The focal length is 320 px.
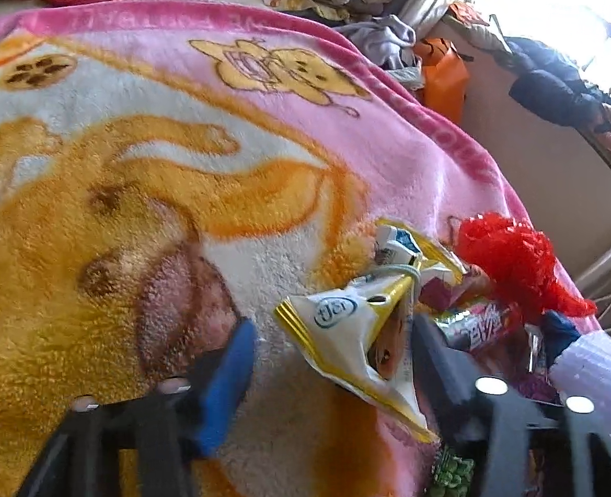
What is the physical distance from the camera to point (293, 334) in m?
0.098

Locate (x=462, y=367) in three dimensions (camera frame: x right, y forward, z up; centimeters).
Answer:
(4.4, 7.9, -3.4)

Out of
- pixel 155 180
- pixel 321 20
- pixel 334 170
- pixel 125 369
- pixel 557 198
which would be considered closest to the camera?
pixel 125 369

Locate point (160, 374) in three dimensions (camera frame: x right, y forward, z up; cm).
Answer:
(-5.5, 10.4, -4.6)

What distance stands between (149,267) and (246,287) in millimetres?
44

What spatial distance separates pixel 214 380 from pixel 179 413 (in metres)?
0.015

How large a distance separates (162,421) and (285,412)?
0.056 m

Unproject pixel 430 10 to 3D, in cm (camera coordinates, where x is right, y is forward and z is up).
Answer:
(62.5, 124.7, 124.4)

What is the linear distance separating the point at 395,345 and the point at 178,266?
3.75 inches

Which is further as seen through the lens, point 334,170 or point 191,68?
point 191,68

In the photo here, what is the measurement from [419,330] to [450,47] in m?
1.456

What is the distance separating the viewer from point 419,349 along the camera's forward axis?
0.304 feet

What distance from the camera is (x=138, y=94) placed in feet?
0.695

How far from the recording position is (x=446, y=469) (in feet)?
0.332

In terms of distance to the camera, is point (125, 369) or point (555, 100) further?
point (555, 100)

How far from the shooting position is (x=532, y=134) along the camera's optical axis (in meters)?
1.142

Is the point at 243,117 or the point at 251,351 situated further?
the point at 243,117

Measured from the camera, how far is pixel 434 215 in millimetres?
231

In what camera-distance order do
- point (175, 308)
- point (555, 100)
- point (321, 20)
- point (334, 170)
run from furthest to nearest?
point (321, 20) → point (555, 100) → point (334, 170) → point (175, 308)

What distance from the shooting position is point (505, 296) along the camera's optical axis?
0.583 feet

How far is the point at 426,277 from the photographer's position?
0.143 m

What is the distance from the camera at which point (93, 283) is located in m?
0.112

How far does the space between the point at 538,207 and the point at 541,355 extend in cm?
142.0
